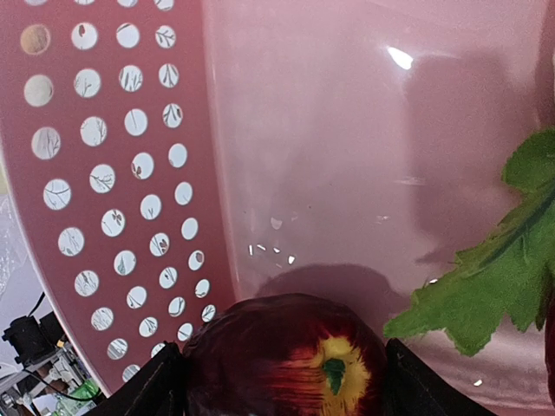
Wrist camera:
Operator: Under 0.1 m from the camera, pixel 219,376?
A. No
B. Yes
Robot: B
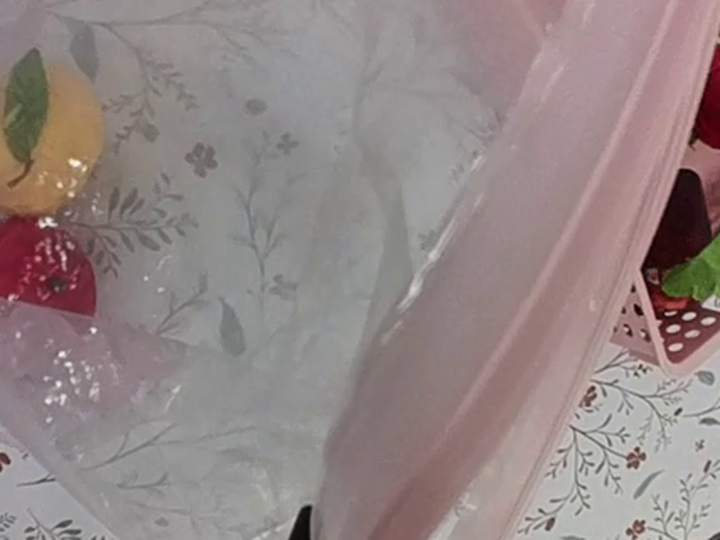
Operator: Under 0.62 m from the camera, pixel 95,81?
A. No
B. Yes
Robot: B
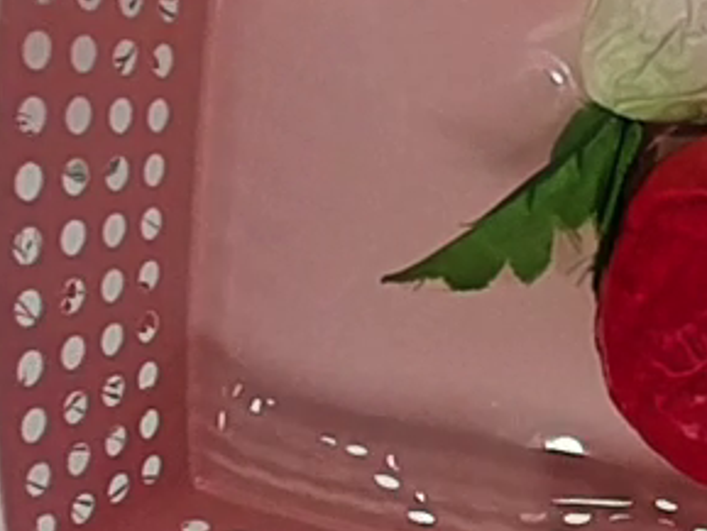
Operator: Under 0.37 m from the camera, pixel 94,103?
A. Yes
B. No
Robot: A
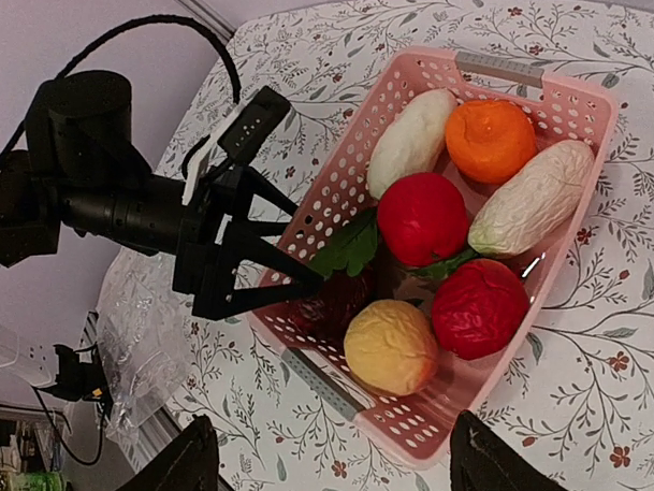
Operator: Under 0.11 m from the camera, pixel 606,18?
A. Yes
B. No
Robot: B
